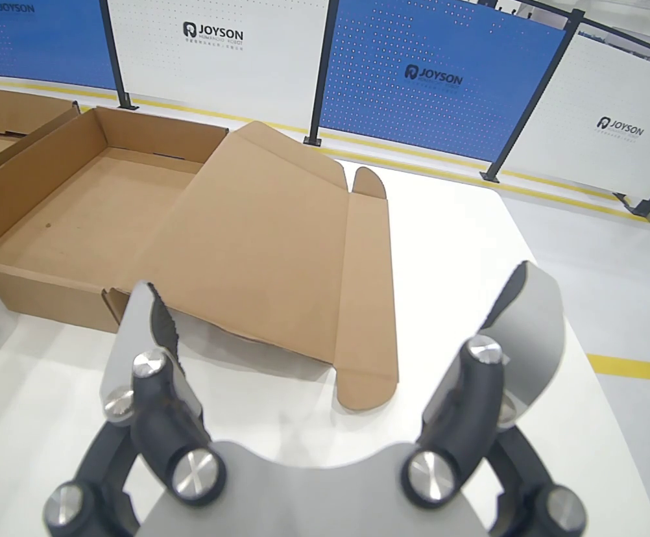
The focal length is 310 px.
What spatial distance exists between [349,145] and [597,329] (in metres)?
1.987

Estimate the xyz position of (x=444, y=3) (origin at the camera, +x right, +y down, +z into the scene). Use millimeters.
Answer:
(722, -1590, 1782)

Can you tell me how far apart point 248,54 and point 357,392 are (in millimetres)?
2480

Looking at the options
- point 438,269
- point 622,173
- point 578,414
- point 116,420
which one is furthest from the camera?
point 622,173

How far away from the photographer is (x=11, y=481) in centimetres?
19.5

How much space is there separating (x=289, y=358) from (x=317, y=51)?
2.332m

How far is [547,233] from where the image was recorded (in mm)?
2051

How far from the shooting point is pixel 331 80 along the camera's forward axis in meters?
2.170

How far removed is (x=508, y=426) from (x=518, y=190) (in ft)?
9.299

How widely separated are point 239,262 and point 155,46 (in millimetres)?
2602

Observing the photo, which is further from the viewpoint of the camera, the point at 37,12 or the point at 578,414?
the point at 37,12

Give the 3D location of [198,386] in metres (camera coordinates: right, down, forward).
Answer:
(-0.110, 0.103, 0.267)

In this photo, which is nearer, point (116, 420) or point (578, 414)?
point (116, 420)

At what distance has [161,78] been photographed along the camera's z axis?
224.1 cm

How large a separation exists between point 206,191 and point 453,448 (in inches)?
13.90

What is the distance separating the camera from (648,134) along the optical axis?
2148 mm

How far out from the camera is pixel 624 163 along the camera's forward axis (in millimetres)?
2335

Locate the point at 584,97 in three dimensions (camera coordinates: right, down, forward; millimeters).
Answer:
(1791, -1180, 2045)

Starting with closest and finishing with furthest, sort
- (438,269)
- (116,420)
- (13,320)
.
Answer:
(116,420), (13,320), (438,269)

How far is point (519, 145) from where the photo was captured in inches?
92.69

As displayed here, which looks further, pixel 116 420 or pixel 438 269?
pixel 438 269

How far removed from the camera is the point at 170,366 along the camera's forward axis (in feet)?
0.266

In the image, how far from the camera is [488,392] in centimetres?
7.2
